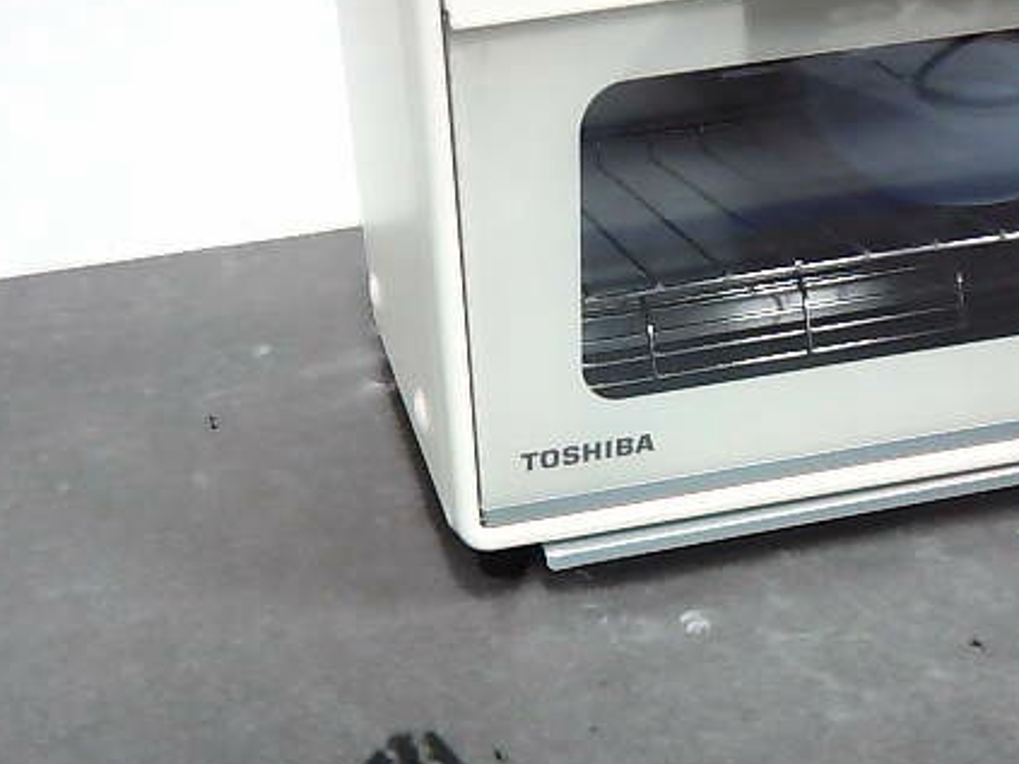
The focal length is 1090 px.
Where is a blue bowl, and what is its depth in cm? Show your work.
Pixel: (976, 119)
Edges: (979, 38), (999, 200)
Size in pixels = sqrt((999 - 979)^2 + (200 - 38)^2) = 163 px
True size ≈ 4.7 cm
Depth = focal length * true size / size in pixels = 1090 * 4.7 / 163 = 31.4 cm
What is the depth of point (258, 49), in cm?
67.2
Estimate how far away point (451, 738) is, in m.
0.310
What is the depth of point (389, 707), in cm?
32.5
